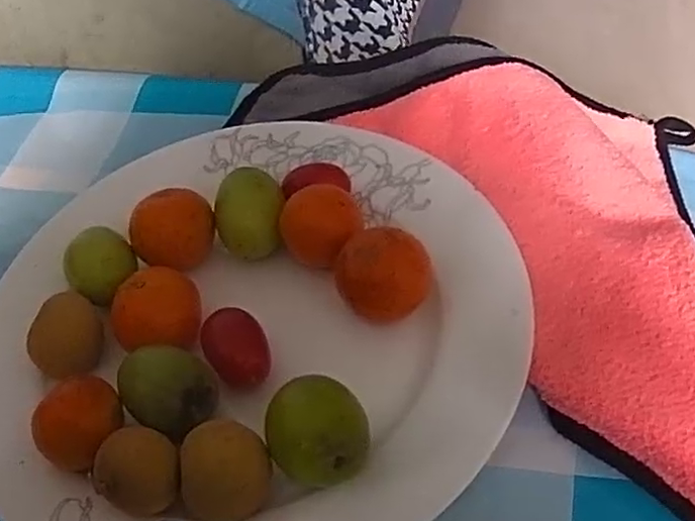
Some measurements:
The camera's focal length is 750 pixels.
<question>Estimate, in the real 3D scene, the distance from the white plate at [437, 380] to the orange at [381, 271].</question>
<answer>Approximately 3.9 centimeters.</answer>
<question>Do you know how wide the orange at [381, 271] is?</question>
<answer>Best guess: 3.1 centimeters.</answer>
